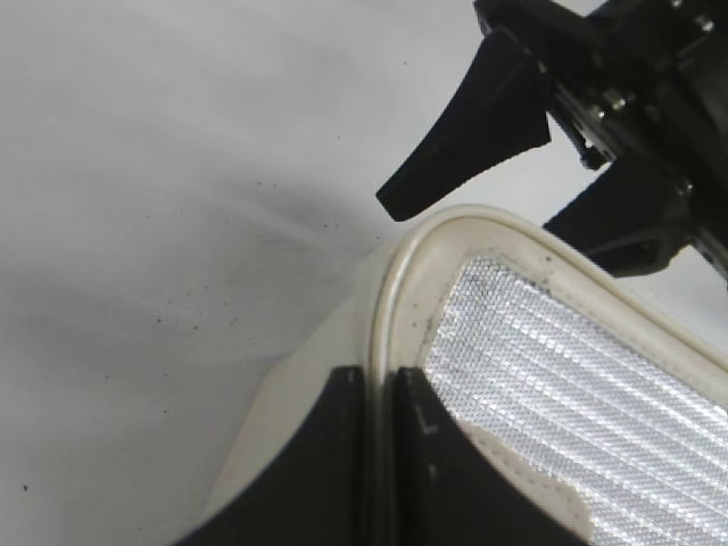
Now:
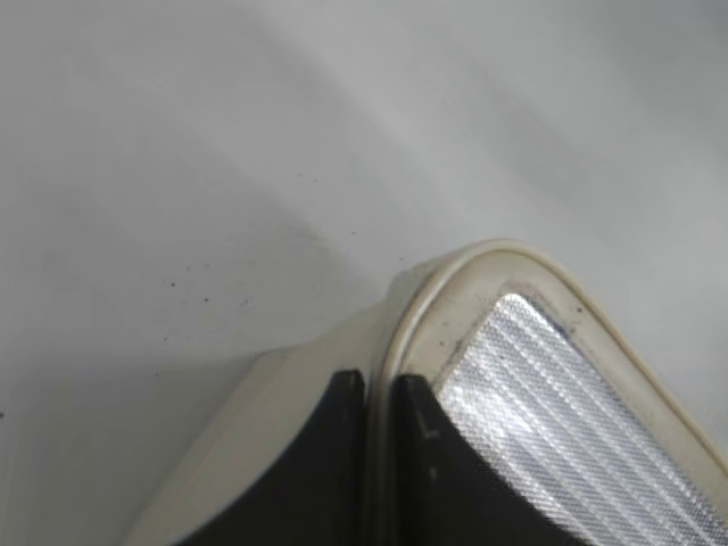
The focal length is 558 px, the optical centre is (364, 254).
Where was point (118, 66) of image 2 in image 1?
[56, 145]
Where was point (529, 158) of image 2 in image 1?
hidden
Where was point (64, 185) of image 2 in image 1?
[32, 272]
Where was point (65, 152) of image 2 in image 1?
[25, 241]
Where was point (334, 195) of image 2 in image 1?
[297, 208]
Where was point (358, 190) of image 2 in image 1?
[319, 197]
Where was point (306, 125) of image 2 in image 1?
[252, 149]
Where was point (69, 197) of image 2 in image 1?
[40, 281]
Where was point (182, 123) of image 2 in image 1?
[130, 181]
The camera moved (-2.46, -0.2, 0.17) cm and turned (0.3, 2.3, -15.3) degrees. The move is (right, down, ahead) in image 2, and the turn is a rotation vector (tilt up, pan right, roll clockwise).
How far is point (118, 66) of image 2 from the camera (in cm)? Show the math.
Same point in image 1: (56, 145)
Lens distortion: small
With the camera's turn undone = (56, 145) rotated by (-0.3, -2.3, 15.3) degrees = (67, 64)
Parallax in x = 67 − 118 = -51 px
Pixels from centre = 67 − 364 = -297 px
Depth = (focal length × move right − pixels from centre × move ahead) / parallax = (558 × (-2.46) − (-297) × 0.17) / (-51) = (-1372.68 − (-50.49)) / (-51) = -1322.19 / (-51) = 25.9 cm
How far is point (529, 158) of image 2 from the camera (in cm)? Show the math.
Same point in image 1: hidden, so can't triangulate
Depth by eye ≈ 37.1 cm
